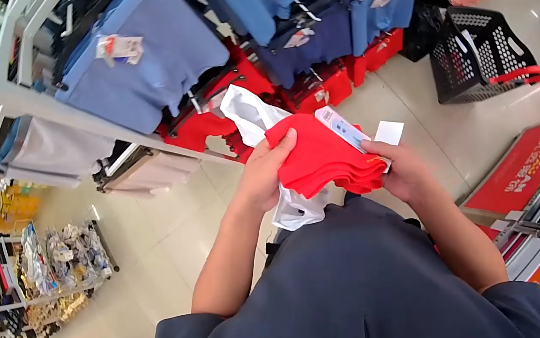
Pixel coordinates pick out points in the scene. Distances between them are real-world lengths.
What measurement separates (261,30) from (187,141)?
0.42 m

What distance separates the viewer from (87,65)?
37.6 centimetres

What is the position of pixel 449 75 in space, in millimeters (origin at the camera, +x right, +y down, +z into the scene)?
(878, -441, 1018)

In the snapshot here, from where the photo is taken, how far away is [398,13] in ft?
2.55

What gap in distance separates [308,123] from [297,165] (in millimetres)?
66

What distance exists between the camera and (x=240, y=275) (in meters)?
0.37

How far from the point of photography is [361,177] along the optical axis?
351mm

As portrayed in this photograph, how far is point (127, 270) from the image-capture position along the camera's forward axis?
1699 millimetres

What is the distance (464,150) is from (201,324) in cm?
157.9

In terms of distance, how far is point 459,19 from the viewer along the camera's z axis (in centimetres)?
89.4

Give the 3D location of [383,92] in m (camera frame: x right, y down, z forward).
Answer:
(0.650, -0.431, 1.378)

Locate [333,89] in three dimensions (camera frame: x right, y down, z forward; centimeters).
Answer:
(28.0, -35.0, 111.6)

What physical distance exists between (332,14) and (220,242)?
66.1 centimetres

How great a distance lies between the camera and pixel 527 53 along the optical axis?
0.66m

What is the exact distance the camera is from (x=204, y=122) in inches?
35.05

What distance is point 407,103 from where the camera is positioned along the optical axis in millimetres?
1377

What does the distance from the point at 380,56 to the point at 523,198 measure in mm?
922
